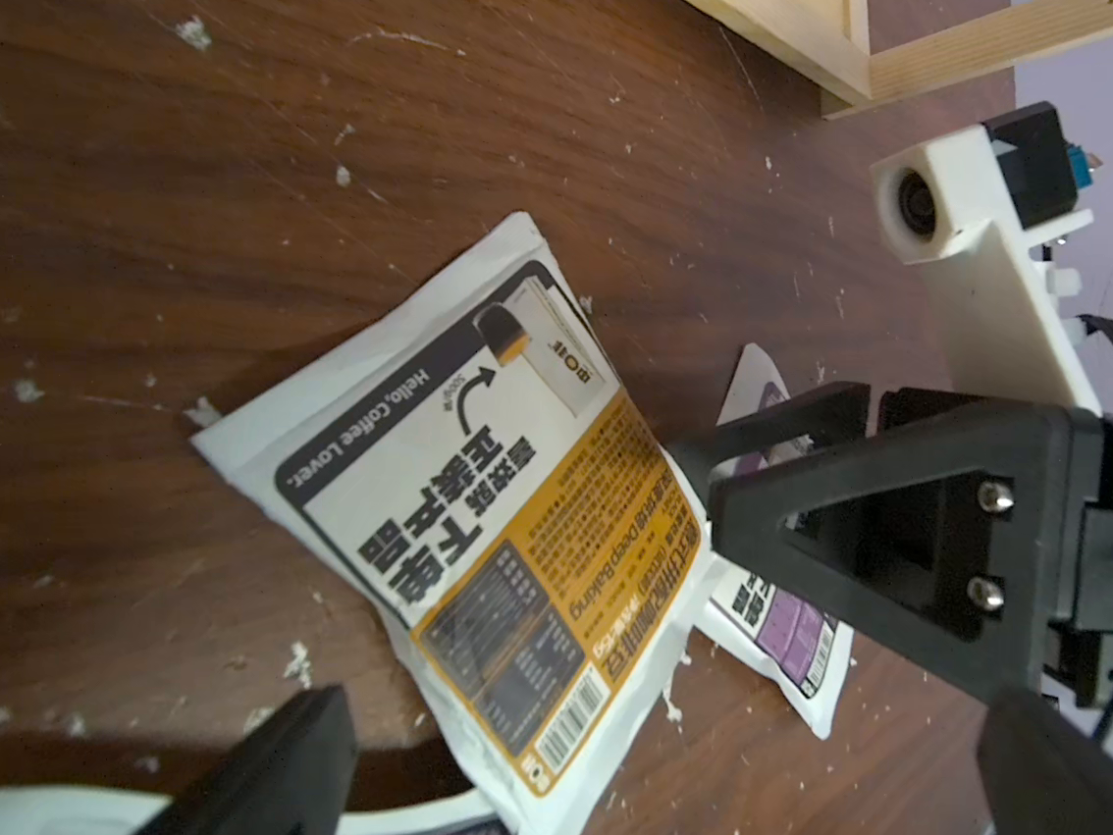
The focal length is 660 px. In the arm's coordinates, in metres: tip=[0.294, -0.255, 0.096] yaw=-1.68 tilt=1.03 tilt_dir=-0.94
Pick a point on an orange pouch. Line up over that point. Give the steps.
Orange pouch: pixel (495, 506)
Spot straight below the gripper: (395, 614)
Gap right in the picture ≈ 0.023 m
Gap up in the picture ≈ 0.019 m
Picture right, in the arm's axes = (cos(yaw), sin(yaw)) = (cos(-1.68), sin(-1.68)) = (-0.109, -0.994)
Picture up, in the arm's axes = (-sin(yaw), cos(yaw)) = (0.994, -0.109)
Move = gap right * picture right + gap up * picture up = 0.023 * (-0.109, -0.994) + 0.019 * (0.994, -0.109) = (0.016, -0.025) m
Goal = tip + move = (0.294, -0.255) + (0.016, -0.025) = (0.310, -0.280) m
Length of the move = sqrt(0.016^2 + (-0.025)^2) = 0.030 m
Lined up already (within 0.02 m)? 0.030 >= 0.02, so no
